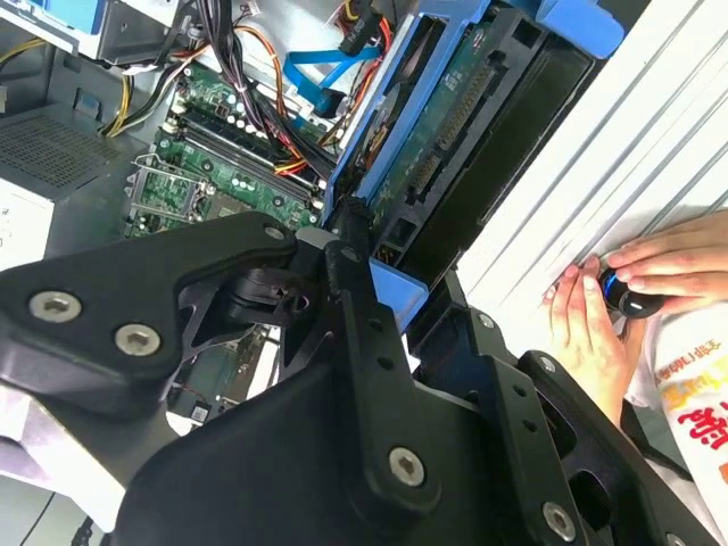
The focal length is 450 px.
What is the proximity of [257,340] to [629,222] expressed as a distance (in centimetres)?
42.4

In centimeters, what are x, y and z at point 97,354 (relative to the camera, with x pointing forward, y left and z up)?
(6.0, 3.6, -1.1)

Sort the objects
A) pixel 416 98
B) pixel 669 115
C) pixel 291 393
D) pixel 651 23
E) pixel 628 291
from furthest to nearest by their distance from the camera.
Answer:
pixel 628 291
pixel 669 115
pixel 651 23
pixel 416 98
pixel 291 393

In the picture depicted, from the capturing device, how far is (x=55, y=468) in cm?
6.3

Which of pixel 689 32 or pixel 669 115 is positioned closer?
pixel 689 32

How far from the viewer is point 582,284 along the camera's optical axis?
47.6cm

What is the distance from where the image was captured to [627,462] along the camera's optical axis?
90 millimetres

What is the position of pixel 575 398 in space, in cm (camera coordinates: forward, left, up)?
(10.5, -5.0, -3.0)

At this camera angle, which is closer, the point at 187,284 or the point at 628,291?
the point at 187,284

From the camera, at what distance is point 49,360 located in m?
0.06

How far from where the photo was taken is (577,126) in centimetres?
42.4

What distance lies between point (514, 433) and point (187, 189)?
0.43 metres

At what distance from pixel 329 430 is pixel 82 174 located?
0.36 metres

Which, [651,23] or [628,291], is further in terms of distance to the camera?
[628,291]

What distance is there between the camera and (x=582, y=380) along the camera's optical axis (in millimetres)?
498

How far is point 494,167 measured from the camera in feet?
0.37

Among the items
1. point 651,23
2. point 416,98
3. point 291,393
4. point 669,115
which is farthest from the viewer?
point 669,115

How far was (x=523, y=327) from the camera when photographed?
0.54 meters

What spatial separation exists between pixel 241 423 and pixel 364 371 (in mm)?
22

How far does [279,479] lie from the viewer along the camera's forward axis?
6.0 centimetres

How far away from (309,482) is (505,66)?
94 millimetres

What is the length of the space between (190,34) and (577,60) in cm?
33.8

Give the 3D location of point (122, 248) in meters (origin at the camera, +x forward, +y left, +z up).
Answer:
(0.080, 0.043, 0.004)
